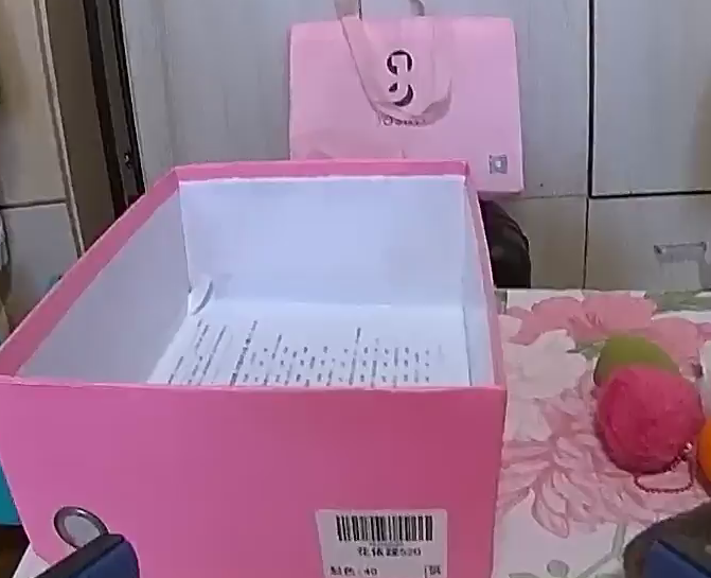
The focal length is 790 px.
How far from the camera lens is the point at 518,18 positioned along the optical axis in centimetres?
112.6

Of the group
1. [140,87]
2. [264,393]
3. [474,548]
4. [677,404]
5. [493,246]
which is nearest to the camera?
[264,393]

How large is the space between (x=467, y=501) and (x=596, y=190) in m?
1.053

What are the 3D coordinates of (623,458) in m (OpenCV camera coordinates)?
(0.137, 0.085, 0.381)

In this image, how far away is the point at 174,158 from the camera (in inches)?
46.76

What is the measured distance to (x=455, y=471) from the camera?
276 mm

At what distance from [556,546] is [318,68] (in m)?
0.855

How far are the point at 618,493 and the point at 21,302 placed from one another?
4.176 feet

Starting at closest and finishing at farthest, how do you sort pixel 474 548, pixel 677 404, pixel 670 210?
pixel 474 548 < pixel 677 404 < pixel 670 210

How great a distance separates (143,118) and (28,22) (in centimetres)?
29.0

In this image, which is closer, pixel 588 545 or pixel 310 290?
pixel 588 545

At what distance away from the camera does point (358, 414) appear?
26.8 centimetres

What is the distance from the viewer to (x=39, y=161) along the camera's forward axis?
4.227ft

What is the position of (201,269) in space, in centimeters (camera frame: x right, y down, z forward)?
(-11.0, -1.5, 56.3)

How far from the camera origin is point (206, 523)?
298mm

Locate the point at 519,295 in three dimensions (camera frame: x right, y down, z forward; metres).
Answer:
(0.121, 0.004, 0.576)

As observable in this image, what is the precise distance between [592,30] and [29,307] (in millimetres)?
1090

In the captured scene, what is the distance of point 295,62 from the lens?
107.1 cm

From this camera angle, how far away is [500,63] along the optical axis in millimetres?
1049

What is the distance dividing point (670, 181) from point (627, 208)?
3.45 inches

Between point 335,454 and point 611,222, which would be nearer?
point 335,454

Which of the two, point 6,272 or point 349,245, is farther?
point 6,272

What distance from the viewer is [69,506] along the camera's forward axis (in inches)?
11.93
